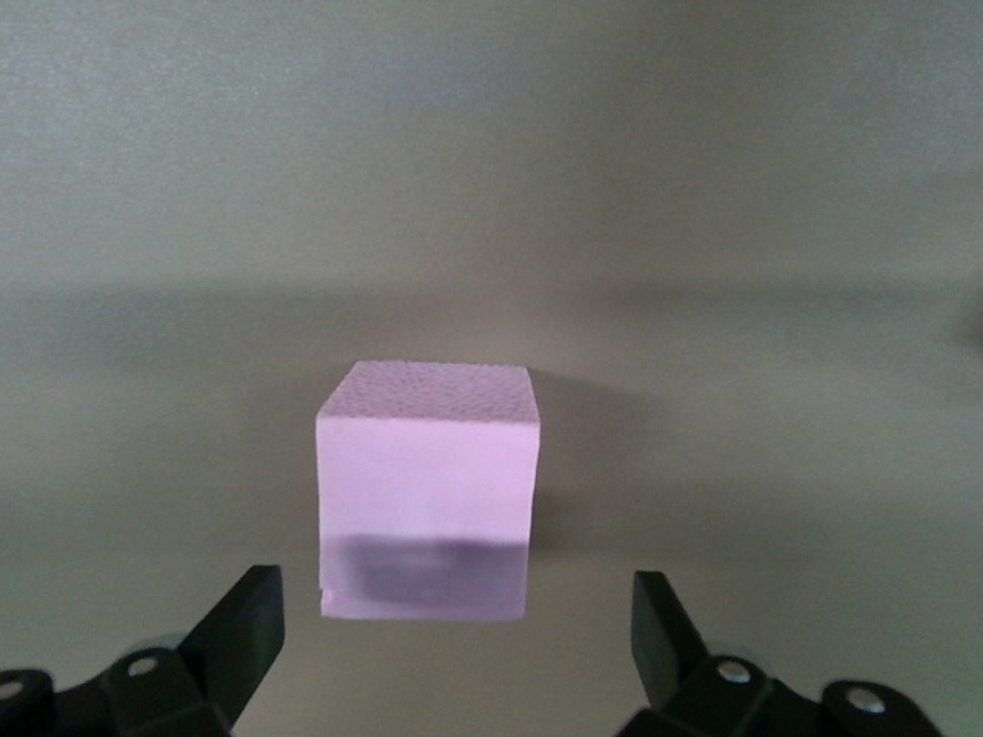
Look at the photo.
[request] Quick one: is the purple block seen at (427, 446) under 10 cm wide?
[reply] Yes.
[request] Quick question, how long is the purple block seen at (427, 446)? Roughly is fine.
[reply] At full length, the purple block seen at (427, 446) measures close to 8 cm.
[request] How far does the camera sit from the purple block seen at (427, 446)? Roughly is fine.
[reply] The purple block seen at (427, 446) appears at a camera distance of 16 cm.
